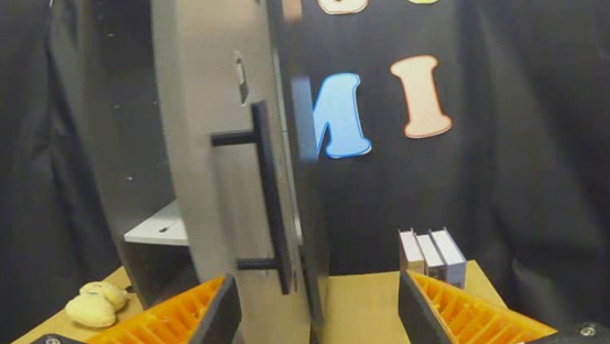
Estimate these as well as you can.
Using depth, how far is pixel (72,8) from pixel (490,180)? About 174.7 centimetres.
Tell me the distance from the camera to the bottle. No bottle in this image.
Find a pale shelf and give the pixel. (159,228)
